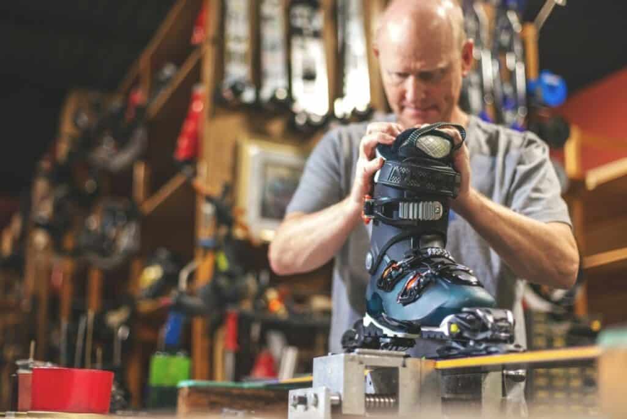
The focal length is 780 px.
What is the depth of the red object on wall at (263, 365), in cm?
264.3
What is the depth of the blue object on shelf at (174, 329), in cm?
250.0
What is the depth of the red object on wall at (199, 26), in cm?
315.4
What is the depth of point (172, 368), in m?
2.197
